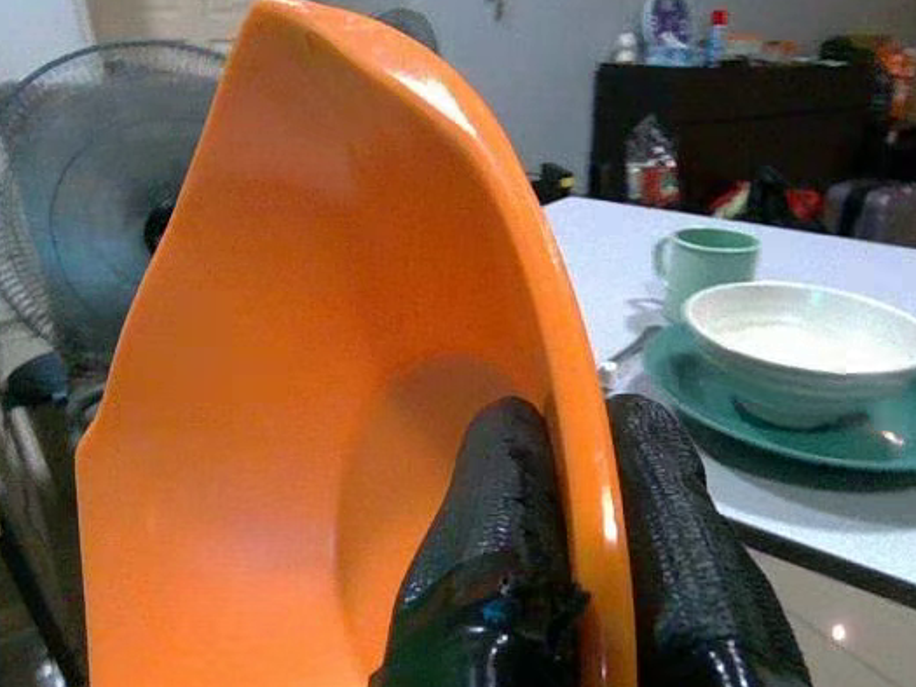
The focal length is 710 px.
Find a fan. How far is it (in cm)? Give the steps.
Location: (79, 164)
Edges: (18, 314), (130, 42)
Size in the image = √((130 − 18)² + (314 − 42)²) = 294 px
True size ≈ 36.2 cm
Depth = focal length × true size / size in the image = 710 × 36.2 / 294 = 87.4 cm
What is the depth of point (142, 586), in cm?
18.0
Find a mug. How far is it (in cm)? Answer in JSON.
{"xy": [695, 260], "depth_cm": 59.2}
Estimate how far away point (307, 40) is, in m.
0.10
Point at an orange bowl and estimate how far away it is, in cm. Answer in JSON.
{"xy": [210, 483], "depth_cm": 18.3}
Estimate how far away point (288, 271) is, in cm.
15.8
